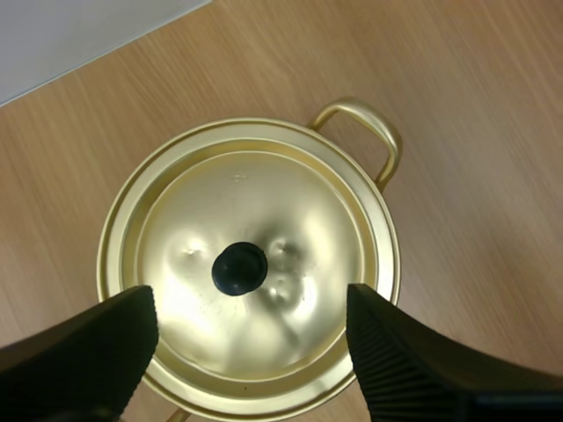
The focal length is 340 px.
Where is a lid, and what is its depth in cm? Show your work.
Pixel: (264, 220)
Endpoints: (97, 261), (399, 261)
Size in pixels = 399 − 97 = 302 px
Real size ≈ 17.2 cm
Depth = focal length × real size / size in pixels = 340 × 17.2 / 302 = 19.4 cm
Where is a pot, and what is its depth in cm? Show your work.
Pixel: (388, 255)
Endpoints: (97, 261), (399, 261)
Size in pixels = 399 − 97 = 302 px
Real size ≈ 17.2 cm
Depth = focal length × real size / size in pixels = 340 × 17.2 / 302 = 19.4 cm
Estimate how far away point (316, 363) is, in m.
0.19
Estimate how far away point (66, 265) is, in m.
0.26
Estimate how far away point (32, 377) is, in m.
0.06
